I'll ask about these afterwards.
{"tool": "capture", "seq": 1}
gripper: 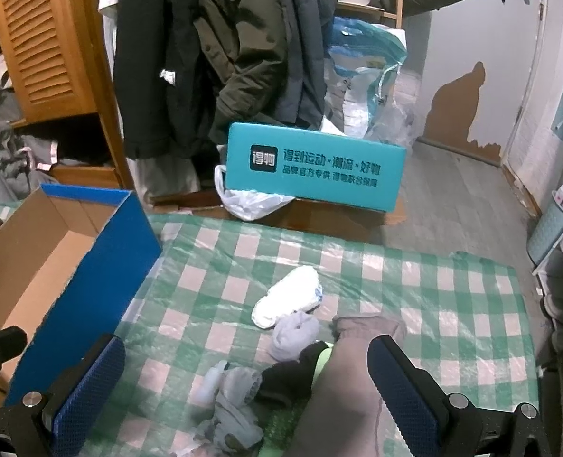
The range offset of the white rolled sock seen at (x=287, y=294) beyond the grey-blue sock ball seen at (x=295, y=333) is four centimetres.
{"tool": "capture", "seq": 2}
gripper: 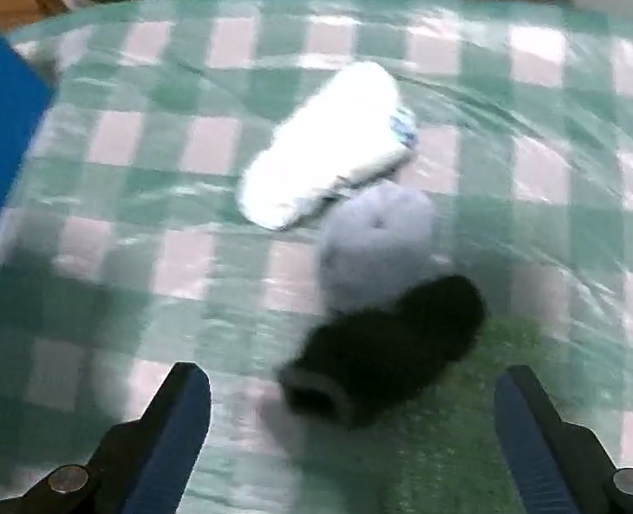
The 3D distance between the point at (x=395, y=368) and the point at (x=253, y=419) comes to eight centimetres.
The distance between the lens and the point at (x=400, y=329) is twenty-one centimetres.
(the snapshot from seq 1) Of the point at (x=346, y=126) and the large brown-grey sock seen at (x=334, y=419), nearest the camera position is the large brown-grey sock seen at (x=334, y=419).
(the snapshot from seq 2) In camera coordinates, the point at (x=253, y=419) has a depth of twenty-four centimetres.
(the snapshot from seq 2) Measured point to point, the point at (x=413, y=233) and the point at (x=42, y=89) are twenty-five centimetres apart.
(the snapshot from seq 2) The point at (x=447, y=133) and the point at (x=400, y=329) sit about twelve centimetres from each other.
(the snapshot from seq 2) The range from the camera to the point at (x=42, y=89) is twenty-nine centimetres.
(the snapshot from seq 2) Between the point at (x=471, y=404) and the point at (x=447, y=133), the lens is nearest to the point at (x=471, y=404).
